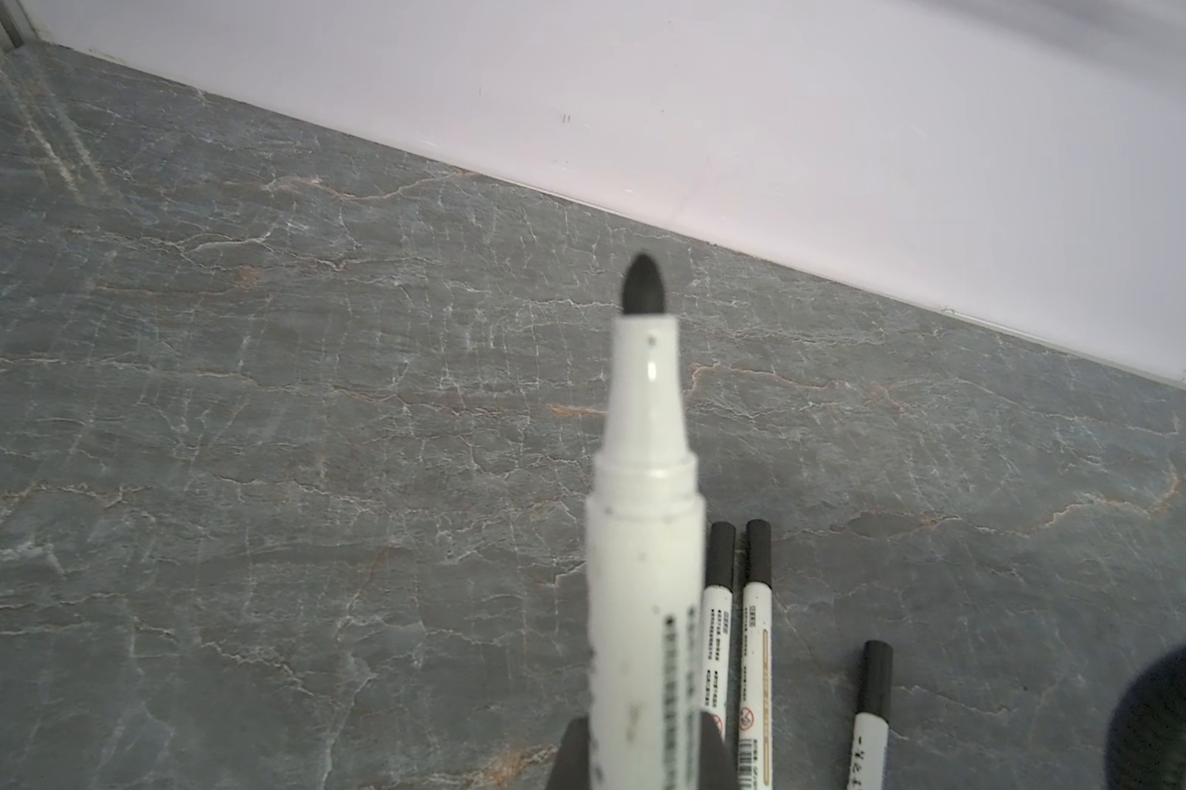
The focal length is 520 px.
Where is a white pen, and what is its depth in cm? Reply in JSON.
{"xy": [627, 631], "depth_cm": 5.7}
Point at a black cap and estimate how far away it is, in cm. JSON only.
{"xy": [874, 693], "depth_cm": 24.1}
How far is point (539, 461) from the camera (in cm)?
27.7
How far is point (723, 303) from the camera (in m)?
0.385
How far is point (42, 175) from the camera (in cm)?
30.1
